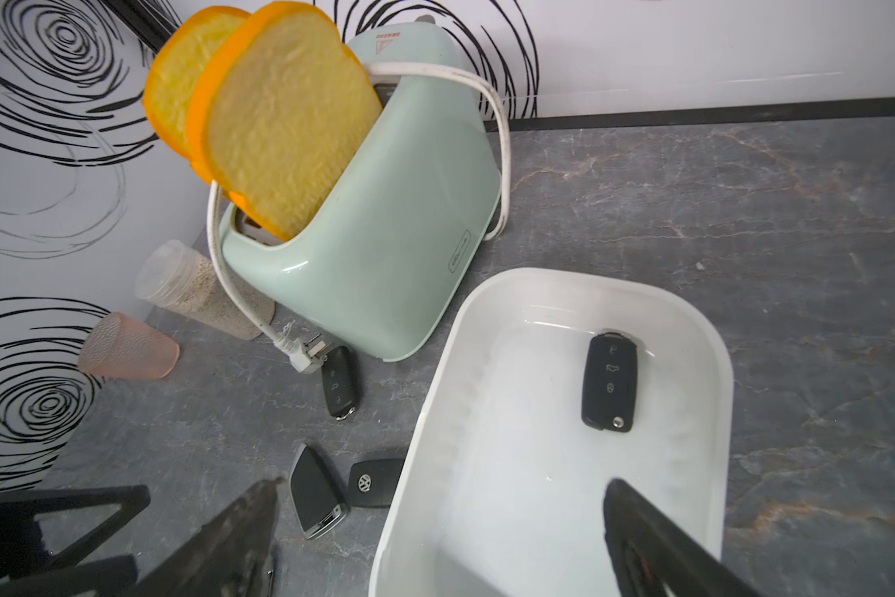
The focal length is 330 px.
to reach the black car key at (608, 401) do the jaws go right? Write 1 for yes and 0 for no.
1
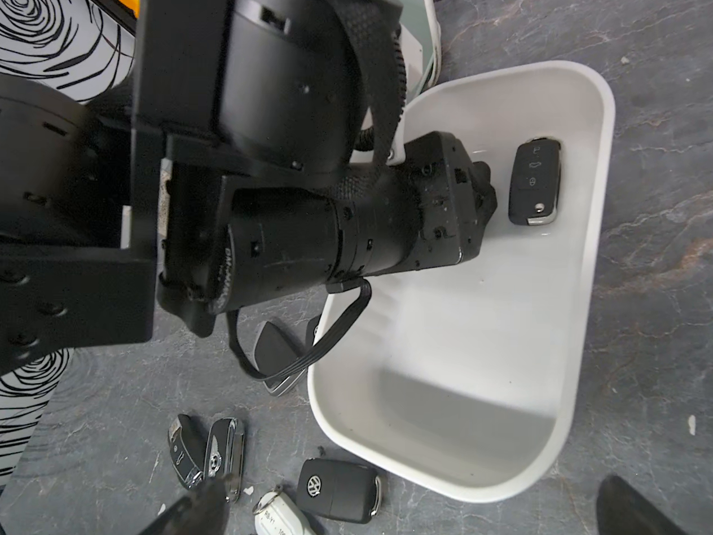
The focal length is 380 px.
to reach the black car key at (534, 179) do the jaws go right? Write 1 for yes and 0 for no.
1
